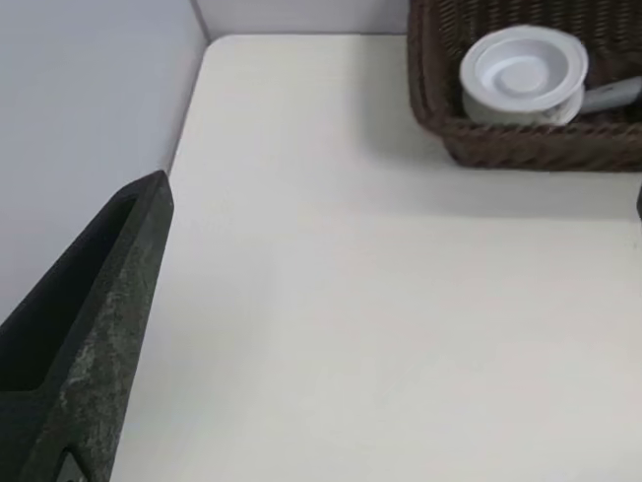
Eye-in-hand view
distance camera pixel column 65, row 445 Answer: 3.0 in.
Estimate the true distance between pixel column 503, row 82 and pixel column 551, row 11. Answer: 3.6 in.
Range to pixel column 198, row 308? Answer: 21.0 in.
Estimate the distance that separates pixel column 198, row 308 and pixel column 402, row 227. Answer: 7.2 in.
whether pixel column 190, row 33 is farther from the viewer than pixel column 503, row 82
(Y/N) Answer: Y.
